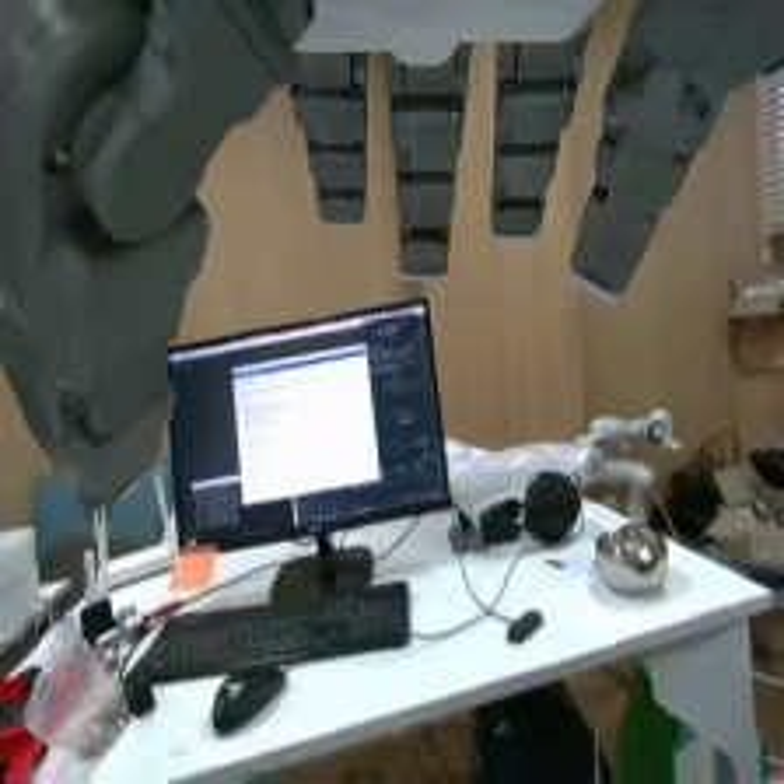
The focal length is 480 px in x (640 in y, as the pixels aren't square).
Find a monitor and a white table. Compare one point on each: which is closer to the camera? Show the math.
Monitor: at (313, 425), depth ≈ 96.4 cm
White table: at (575, 614), depth ≈ 72.4 cm
Depths: 72.4 < 96.4
Closer to the camera: white table
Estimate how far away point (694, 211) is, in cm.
292.9
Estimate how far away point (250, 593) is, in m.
0.97
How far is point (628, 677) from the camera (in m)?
1.74
